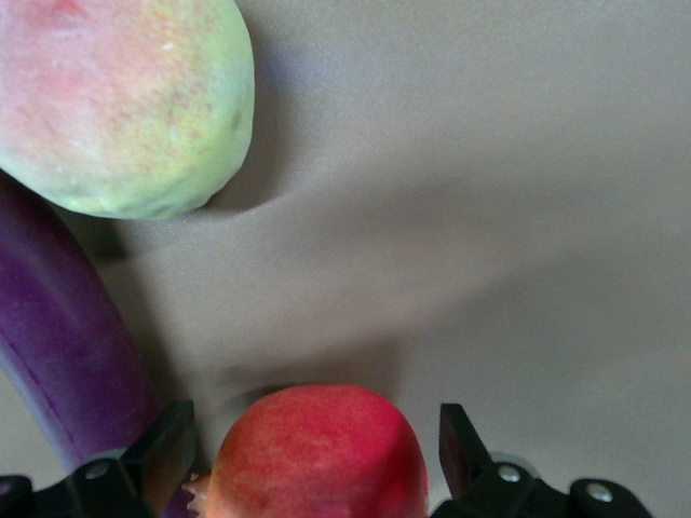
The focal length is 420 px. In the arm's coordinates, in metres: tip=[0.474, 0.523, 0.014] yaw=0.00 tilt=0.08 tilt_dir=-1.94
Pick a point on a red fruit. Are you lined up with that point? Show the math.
Red fruit: at (315, 451)
Where the gripper would land: (320, 412)
Gap right in the image ≈ 0.002 m
Gap up in the image ≈ 0.011 m, after correcting for the viewing angle (in raw pixels, the point is below the landing spot)
Image right, in the arm's axes = (cos(yaw), sin(yaw)) = (cos(0.00), sin(0.00)) = (1.000, 0.000)
Image up, in the arm's axes = (-sin(yaw), cos(yaw)) = (0.000, 1.000)
Move = gap right × image right + gap up × image up = 0.002 × (1.000, 0.000) + 0.011 × (0.000, 1.000) = (0.002, 0.011) m
Target = tip + move = (0.474, 0.523) + (0.002, 0.011) = (0.476, 0.534) m
Distance to move = √(0.002² + 0.011²) = 0.011 m
Lined up (within 0.02 m)? 0.011 < 0.02, so yes
